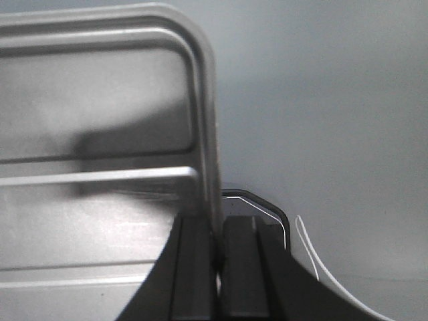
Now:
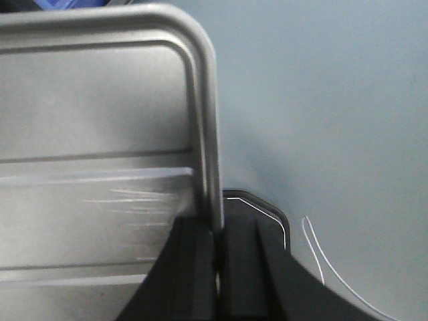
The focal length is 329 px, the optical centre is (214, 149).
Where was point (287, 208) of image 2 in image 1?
[288, 208]
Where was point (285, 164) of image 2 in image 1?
[286, 164]
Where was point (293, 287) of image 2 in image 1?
on the gripper
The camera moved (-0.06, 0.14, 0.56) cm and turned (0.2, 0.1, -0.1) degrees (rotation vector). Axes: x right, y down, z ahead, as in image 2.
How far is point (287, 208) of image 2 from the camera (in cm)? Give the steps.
Same point in image 1: (288, 208)
Lens distortion: small
With the camera's turn undone = (288, 208) rotated by (-0.2, -0.1, 0.1) degrees = (287, 209)
Disparity in y = 209 − 208 = 1 px, too small to triangulate
Depth ≈ 101.9 cm
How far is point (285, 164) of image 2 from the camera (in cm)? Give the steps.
Same point in image 1: (286, 164)
Lens distortion: small
With the camera's turn undone = (286, 164) rotated by (-0.2, -0.1, 0.1) degrees = (285, 165)
Disparity in y = 165 − 164 = 1 px, too small to triangulate
Depth ≈ 95.3 cm
